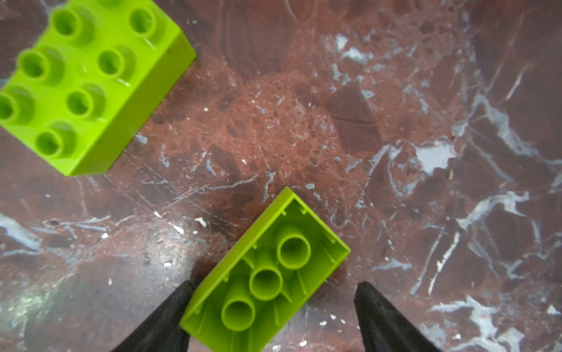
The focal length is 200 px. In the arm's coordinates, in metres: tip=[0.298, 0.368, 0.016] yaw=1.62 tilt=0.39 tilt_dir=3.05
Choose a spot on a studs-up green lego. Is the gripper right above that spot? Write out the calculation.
Studs-up green lego: at (88, 82)
Where the gripper would land: (271, 290)
Gap right in the image: about -0.063 m
Gap up in the image: about 0.082 m
Image right, in the arm's axes = (cos(yaw), sin(yaw)) = (cos(1.62), sin(1.62)) = (-0.049, 0.999)
Image up, in the arm's axes = (-sin(yaw), cos(yaw)) = (-0.999, -0.049)
Move = gap right * image right + gap up * image up = -0.063 * (-0.049, 0.999) + 0.082 * (-0.999, -0.049) = (-0.079, -0.067) m
Goal = tip + move = (0.298, 0.368) + (-0.079, -0.067) = (0.219, 0.301) m
Distance to move = sqrt((-0.079)^2 + (-0.067)^2) = 0.104 m
Lined up (within 0.02 m)? 0.104 >= 0.02, so no
